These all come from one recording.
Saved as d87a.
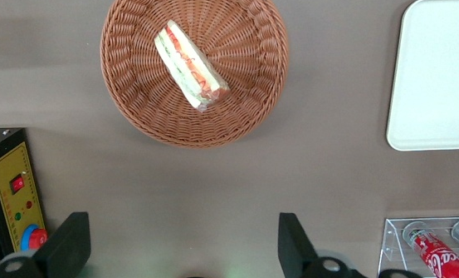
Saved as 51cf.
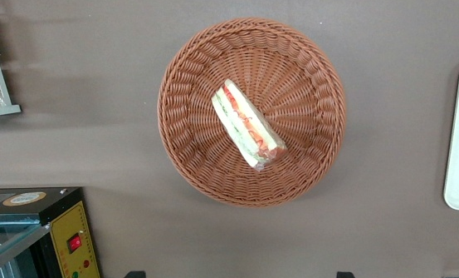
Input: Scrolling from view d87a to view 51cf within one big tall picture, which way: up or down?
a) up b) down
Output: a
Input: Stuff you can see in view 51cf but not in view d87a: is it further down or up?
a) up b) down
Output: a
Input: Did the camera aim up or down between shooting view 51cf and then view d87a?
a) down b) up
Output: a
